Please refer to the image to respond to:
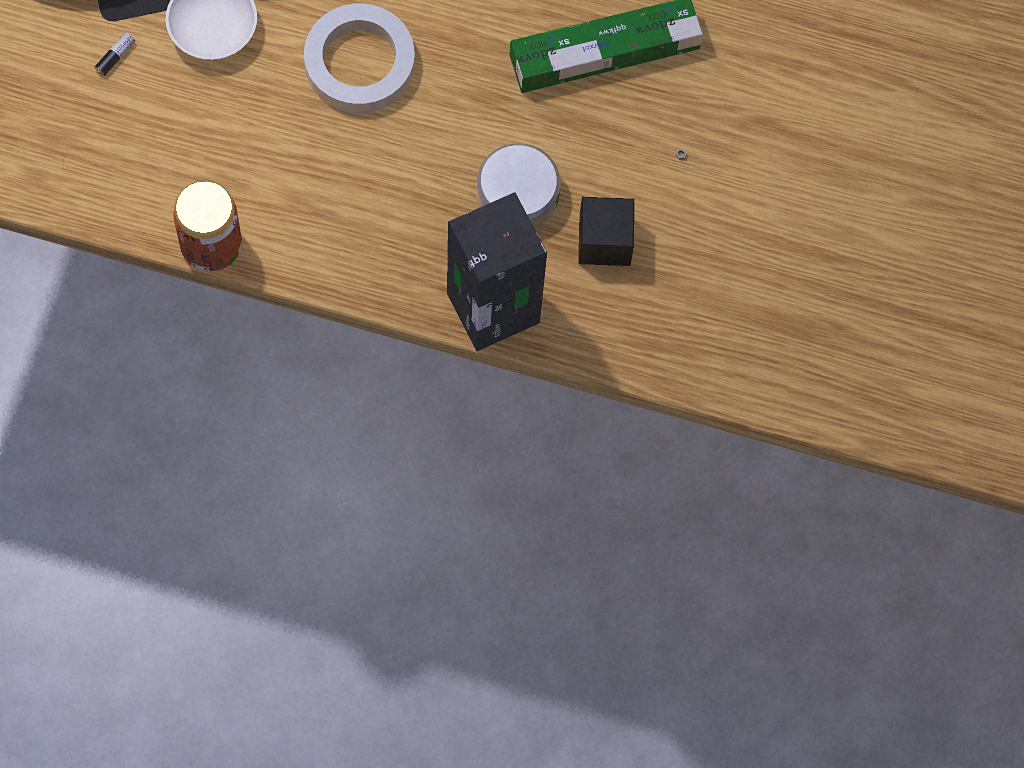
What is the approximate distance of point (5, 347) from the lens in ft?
11.459

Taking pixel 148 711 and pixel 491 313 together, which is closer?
pixel 491 313

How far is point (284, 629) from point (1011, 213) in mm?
1024

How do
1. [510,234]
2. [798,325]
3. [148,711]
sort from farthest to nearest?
[148,711], [798,325], [510,234]

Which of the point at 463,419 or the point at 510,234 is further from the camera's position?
the point at 463,419

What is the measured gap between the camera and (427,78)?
9.700 ft

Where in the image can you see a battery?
(114, 54)

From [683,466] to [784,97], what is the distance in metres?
0.649

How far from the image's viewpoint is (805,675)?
338.6 cm

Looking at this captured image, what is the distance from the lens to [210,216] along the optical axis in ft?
9.163

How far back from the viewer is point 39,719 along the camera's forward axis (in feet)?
10.970

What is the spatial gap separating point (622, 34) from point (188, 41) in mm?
451

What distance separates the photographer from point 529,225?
8.847 feet

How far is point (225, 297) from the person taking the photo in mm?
3522

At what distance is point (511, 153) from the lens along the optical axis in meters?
2.893

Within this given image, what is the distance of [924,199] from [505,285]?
1.603ft

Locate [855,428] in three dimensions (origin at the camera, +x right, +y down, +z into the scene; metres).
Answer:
(0.344, 0.045, 2.845)

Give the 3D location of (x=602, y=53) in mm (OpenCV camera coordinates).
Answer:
(93, -341, 2932)
